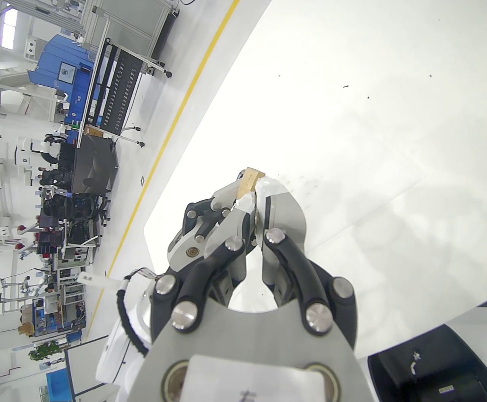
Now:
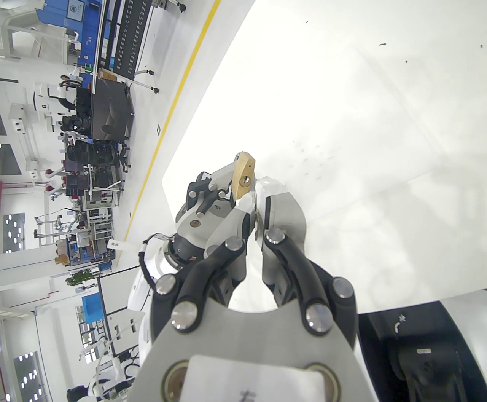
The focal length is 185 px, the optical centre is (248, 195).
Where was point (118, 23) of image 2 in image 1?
[108, 86]
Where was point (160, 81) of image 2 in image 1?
[146, 136]
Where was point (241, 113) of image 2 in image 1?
[225, 154]
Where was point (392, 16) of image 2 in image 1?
[349, 64]
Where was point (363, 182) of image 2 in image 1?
[350, 206]
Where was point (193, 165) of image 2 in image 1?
[178, 208]
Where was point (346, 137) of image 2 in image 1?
[326, 166]
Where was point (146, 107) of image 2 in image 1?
[131, 160]
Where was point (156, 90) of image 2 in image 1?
[142, 144]
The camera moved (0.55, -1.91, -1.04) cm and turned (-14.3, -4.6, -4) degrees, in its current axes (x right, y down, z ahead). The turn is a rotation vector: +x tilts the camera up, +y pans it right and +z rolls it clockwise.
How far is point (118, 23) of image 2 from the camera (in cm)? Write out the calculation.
In image 1: (108, 86)
Lens distortion: too large to triangulate
Estimated depth ≈ 182.4 cm
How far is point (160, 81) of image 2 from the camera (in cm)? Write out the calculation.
In image 1: (146, 136)
Lens distortion: small
Without the rotation = (146, 136) rotated by (14.3, 4.6, 4) degrees = (160, 76)
Parallax in y = 76 − 81 = -5 px, too small to triangulate
Estimated depth ≈ 241.5 cm
